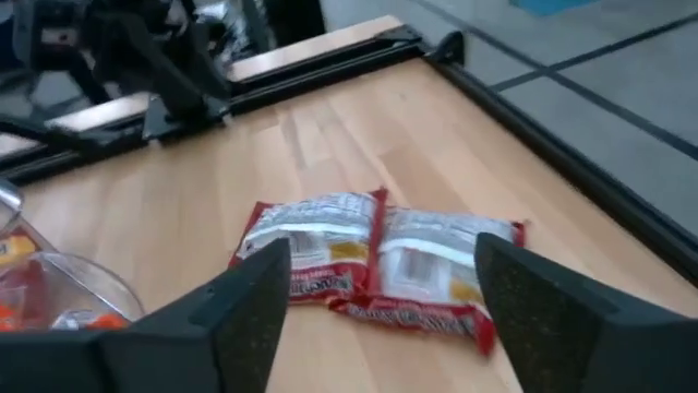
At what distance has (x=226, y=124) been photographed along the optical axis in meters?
0.52

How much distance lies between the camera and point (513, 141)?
39.0cm

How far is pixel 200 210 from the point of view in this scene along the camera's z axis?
0.40 metres

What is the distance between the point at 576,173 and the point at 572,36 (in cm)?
226.9

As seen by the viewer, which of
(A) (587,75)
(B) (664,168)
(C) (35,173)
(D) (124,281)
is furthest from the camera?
(A) (587,75)

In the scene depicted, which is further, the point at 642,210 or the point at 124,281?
the point at 124,281

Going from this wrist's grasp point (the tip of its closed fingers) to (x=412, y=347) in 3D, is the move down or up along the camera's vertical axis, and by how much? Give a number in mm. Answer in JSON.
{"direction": "down", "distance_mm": 92}

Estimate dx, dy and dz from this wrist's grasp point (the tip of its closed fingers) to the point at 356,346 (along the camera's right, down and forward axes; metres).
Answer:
(-0.006, 0.094, 0.157)

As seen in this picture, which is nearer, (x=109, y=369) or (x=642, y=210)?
(x=109, y=369)

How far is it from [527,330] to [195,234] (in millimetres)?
362

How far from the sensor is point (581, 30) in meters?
2.10

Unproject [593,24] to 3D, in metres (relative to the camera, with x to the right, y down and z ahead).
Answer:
(1.480, -1.047, 2.117)

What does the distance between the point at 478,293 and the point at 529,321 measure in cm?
18.3

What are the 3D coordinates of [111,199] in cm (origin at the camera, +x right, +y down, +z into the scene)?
(-30.3, 0.2, 44.6)

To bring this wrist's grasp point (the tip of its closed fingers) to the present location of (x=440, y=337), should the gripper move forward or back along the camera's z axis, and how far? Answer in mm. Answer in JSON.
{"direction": "forward", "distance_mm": 151}

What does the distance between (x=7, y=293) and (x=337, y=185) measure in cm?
31.3

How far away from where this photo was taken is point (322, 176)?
406mm

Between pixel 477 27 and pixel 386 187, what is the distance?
95.74 inches

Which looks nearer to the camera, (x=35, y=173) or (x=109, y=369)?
(x=109, y=369)

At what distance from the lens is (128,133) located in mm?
512

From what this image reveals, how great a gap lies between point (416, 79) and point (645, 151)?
1.38 meters

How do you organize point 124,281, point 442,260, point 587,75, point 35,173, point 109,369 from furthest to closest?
point 587,75 → point 35,173 → point 124,281 → point 442,260 → point 109,369

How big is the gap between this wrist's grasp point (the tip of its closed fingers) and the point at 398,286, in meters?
0.16

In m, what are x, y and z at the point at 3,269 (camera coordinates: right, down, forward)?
(-0.304, 0.063, 0.308)

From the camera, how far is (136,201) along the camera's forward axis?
1.423ft

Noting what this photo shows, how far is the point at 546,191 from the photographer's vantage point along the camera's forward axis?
1.096 ft

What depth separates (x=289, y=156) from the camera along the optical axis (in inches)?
17.44
